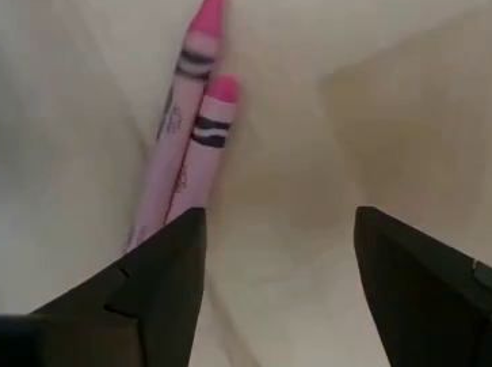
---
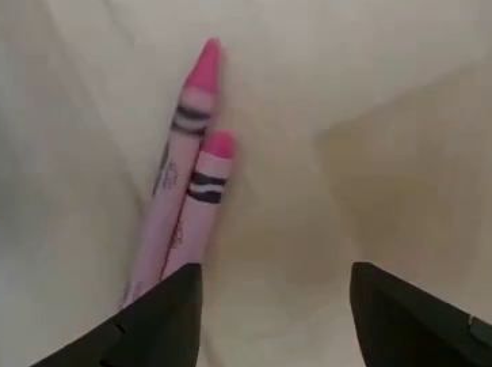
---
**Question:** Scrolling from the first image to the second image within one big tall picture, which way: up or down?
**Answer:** Up.

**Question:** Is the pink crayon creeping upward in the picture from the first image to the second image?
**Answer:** No.

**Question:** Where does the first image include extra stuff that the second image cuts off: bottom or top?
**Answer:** Bottom.

